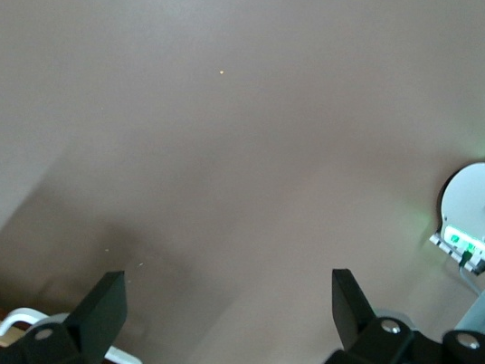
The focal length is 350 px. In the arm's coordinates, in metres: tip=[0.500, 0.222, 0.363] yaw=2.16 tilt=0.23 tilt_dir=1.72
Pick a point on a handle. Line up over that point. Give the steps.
Handle: at (14, 316)
Where the gripper would land: (190, 137)
Offset right in the image ≈ -0.198 m
Offset up in the image ≈ -0.154 m
Image right, in the arm's axes = (cos(yaw), sin(yaw)) = (cos(2.16), sin(2.16)) = (-0.556, 0.831)
Image up, in the arm's axes = (-sin(yaw), cos(yaw)) = (-0.831, -0.556)
Move = offset right × image right + offset up × image up = -0.198 × (-0.556, 0.831) + (-0.154) × (-0.831, -0.556) = (0.238, -0.079) m
Target = tip + move = (0.500, 0.222) + (0.238, -0.079) = (0.738, 0.143) m
Distance to move = √(0.238² + (-0.079)²) = 0.251 m
Lined up to begin with (within 0.02 m)? 0.251 ≥ 0.02, so no
